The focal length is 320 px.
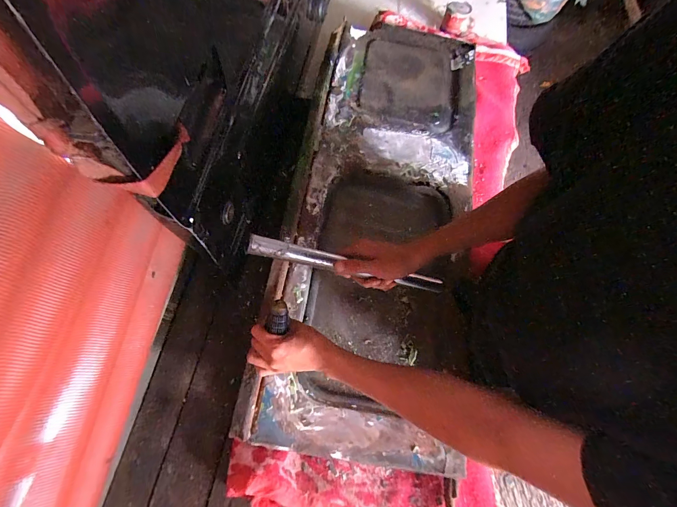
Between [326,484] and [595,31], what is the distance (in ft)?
8.514

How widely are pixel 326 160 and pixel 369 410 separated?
494 millimetres

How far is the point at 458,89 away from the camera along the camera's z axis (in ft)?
2.624

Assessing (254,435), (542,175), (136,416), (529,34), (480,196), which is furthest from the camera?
(529,34)

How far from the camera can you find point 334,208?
0.659m

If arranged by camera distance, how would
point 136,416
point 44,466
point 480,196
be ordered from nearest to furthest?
point 44,466
point 136,416
point 480,196

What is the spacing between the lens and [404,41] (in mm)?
853

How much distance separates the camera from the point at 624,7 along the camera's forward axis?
182.0 centimetres

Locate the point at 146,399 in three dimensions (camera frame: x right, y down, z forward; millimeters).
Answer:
(-350, 266, 584)

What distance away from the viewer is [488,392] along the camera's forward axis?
365 millimetres

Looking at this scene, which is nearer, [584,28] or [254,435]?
[254,435]

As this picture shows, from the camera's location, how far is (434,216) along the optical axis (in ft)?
2.203

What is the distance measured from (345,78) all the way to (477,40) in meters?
0.457

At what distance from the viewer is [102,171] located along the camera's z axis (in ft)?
0.873

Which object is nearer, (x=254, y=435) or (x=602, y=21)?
(x=254, y=435)

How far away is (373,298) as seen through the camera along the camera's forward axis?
2.032 feet

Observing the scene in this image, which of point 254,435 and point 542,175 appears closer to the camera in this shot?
point 542,175

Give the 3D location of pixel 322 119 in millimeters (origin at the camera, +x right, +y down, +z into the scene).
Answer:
(-37, -305, 726)

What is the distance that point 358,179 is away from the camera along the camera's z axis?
0.684 metres

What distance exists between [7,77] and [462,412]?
474mm

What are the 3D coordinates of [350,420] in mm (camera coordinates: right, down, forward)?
(19, 273, 524)

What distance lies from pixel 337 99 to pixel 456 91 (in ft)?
0.989

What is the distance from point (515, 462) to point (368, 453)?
0.267 metres
